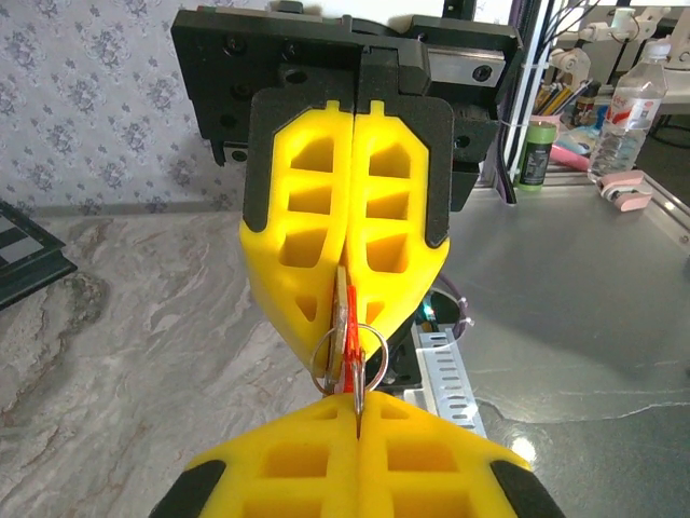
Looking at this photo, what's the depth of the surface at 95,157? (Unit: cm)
The camera is 68.6 cm from the surface at 95,157.

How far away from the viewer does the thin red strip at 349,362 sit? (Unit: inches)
It's about 3.7 in away.

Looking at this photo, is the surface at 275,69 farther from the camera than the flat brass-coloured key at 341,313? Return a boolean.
true

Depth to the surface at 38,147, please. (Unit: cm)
Looks like 66.9 cm.

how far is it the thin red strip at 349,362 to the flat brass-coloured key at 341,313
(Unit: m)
I get 0.011 m.

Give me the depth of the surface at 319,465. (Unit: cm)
7.1 cm.

